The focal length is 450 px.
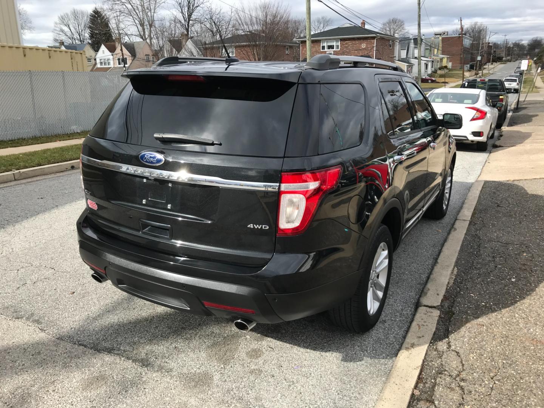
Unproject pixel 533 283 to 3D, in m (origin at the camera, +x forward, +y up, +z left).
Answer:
(4.06, -0.72, -2.36)

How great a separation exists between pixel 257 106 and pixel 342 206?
2.48 feet

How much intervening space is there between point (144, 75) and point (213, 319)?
1.87 meters

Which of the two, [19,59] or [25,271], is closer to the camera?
[25,271]

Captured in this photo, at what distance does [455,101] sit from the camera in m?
12.1

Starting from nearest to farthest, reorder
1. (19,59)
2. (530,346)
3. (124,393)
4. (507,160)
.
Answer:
1. (124,393)
2. (530,346)
3. (507,160)
4. (19,59)

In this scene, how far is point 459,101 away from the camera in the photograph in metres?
12.0

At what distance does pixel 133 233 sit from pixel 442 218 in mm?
4508

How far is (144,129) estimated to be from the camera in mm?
2801

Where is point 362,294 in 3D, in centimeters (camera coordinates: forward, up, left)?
(298, -60, -60)

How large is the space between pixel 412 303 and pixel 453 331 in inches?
18.9

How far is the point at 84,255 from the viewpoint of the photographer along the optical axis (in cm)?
312

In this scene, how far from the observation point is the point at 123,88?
10.9 ft

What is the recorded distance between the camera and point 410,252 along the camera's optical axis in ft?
16.0

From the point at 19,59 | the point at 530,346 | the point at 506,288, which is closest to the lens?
the point at 530,346

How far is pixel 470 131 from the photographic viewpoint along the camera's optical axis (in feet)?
36.8

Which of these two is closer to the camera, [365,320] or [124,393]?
[124,393]

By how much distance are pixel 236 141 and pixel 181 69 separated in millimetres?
675

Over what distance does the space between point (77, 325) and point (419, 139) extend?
325 centimetres

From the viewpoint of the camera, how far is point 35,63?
53.4 feet

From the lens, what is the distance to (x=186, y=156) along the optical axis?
2545 millimetres

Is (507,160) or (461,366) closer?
(461,366)

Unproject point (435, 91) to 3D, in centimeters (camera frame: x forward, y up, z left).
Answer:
(1276, 320, -463)
